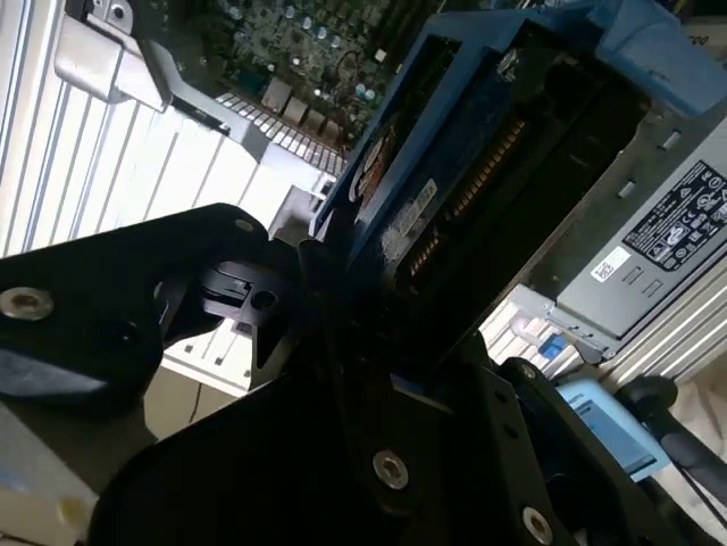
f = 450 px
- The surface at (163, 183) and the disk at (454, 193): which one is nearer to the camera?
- the disk at (454, 193)
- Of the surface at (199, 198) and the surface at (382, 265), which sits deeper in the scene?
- the surface at (199, 198)
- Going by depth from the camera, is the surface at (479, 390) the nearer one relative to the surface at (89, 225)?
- yes
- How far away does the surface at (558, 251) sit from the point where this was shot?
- 337 millimetres
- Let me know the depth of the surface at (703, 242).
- 295 millimetres
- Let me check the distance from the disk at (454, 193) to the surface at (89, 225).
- 494 millimetres
